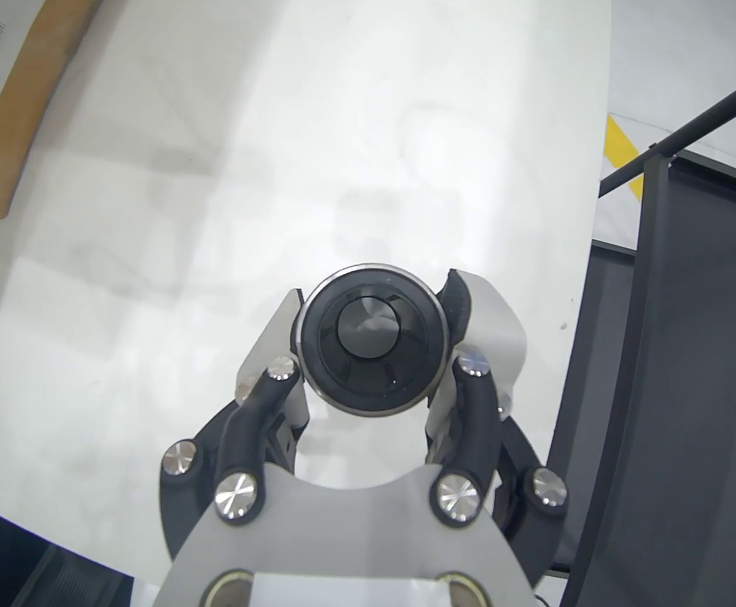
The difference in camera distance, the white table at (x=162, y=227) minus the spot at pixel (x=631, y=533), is -152 mm.
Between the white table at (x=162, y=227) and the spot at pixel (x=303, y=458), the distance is 161 mm.
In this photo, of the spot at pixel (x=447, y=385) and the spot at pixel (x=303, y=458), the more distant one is the spot at pixel (x=303, y=458).
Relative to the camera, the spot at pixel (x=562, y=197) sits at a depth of 175 mm.
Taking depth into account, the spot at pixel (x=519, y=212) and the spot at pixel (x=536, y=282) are 44 mm apart.
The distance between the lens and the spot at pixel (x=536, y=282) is 174 mm.
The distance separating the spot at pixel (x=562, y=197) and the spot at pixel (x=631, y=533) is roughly 417 mm.
